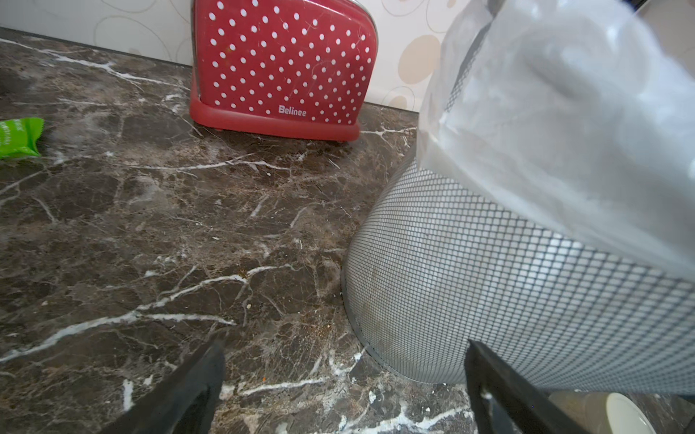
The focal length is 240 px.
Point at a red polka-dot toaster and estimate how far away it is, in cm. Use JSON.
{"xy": [283, 56], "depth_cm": 32.0}
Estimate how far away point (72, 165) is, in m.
0.278
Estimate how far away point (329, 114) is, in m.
0.403
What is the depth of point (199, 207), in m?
0.305
